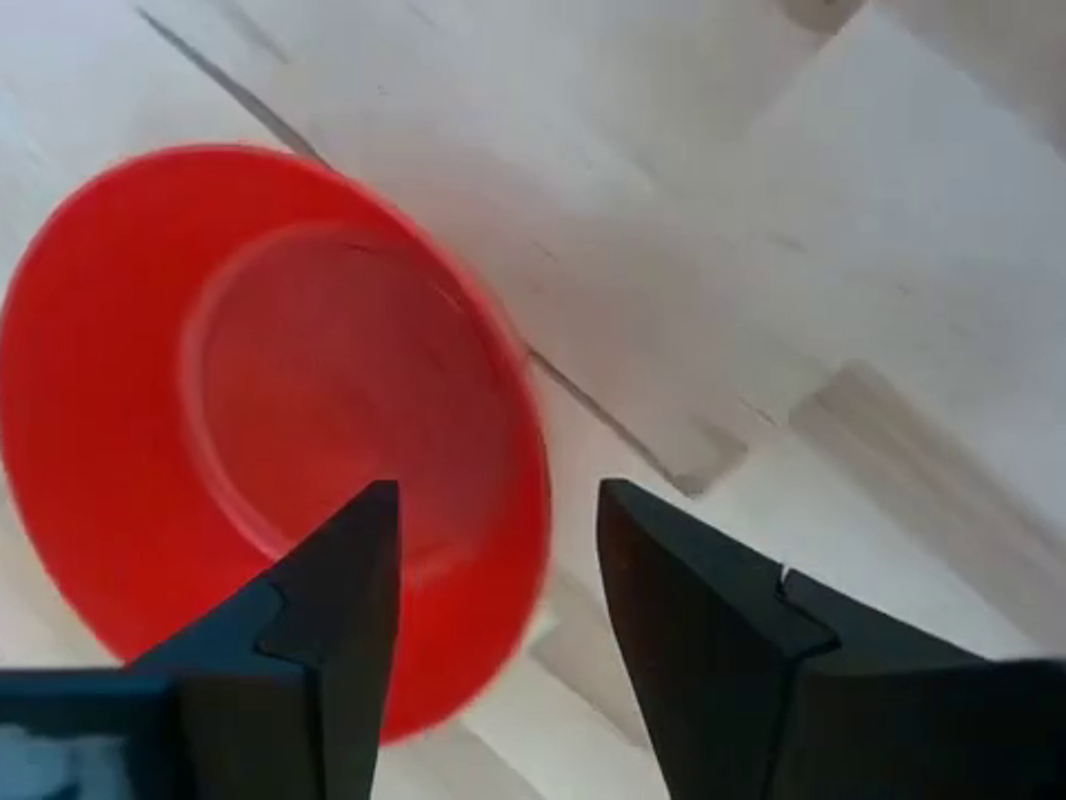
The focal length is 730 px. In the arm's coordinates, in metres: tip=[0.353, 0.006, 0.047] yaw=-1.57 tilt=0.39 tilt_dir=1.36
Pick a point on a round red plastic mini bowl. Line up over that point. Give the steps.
Round red plastic mini bowl: at (260, 356)
Going straight down, the gripper lands at: (589, 421)
Offset right in the image: about -0.079 m
Offset up in the image: about 0.009 m
Image right, in the arm's axes = (cos(yaw), sin(yaw)) = (cos(-1.57), sin(-1.57)) = (0.001, -1.000)
Image up, in the arm's axes = (-sin(yaw), cos(yaw)) = (1.000, 0.001)
Move = offset right * image right + offset up * image up = -0.079 * (0.001, -1.000) + 0.009 * (1.000, 0.001) = (0.009, 0.079) m
Target = tip + move = (0.353, 0.006) + (0.009, 0.079) = (0.362, 0.085) m
Distance to move = sqrt(0.009^2 + 0.079^2) = 0.080 m
Lined up already (within 0.02 m)? 0.080 >= 0.02, so no
